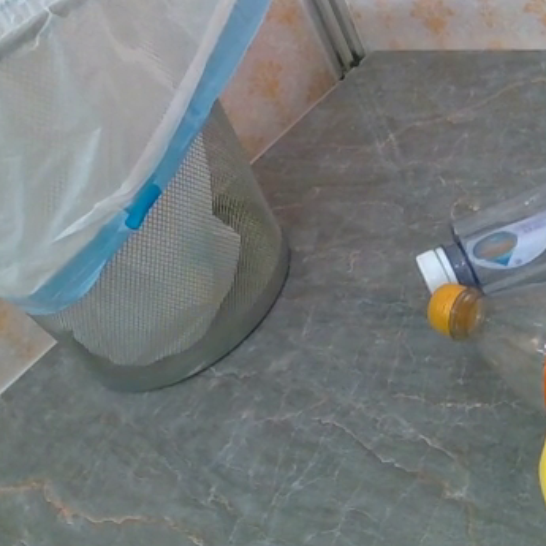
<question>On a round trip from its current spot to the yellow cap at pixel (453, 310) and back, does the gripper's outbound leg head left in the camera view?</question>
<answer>No</answer>
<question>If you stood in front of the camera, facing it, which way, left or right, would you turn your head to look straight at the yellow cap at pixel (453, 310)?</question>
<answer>Left</answer>
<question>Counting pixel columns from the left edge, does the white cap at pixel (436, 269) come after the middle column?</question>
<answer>Yes</answer>
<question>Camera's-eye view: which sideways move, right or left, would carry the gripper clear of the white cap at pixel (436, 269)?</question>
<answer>Left</answer>
